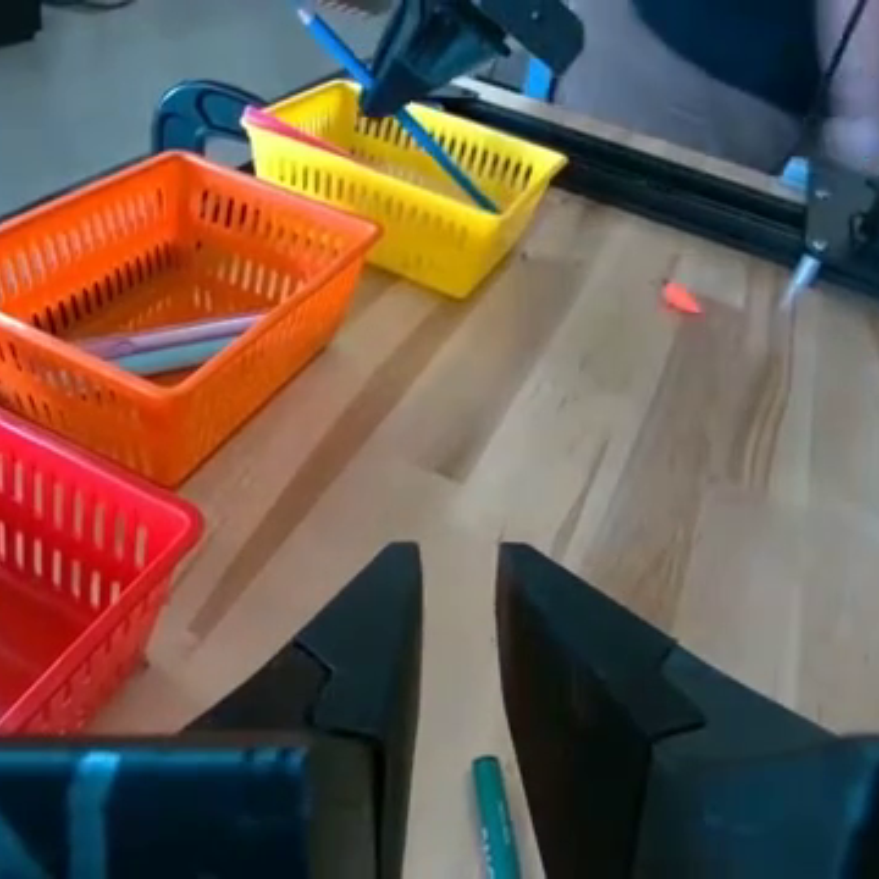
Gripper needs to go left or right to reach the green stick near <484, 809>?
right
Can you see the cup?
No
